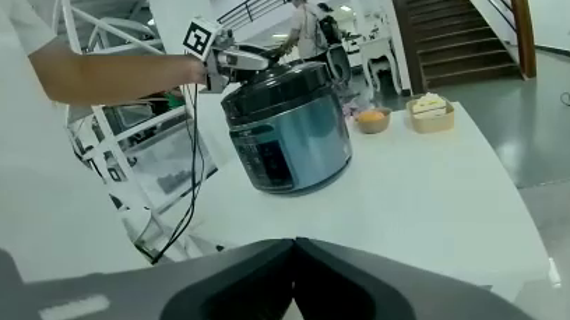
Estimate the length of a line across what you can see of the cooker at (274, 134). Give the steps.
Real size ≈ 22.2 cm
Opposite edges: (235, 149), (341, 110)
Size in the image = √((341 - 235)² + (149 - 110)²) = 113 px
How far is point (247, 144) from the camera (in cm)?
38.3
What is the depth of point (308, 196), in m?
0.431
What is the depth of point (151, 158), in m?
1.020
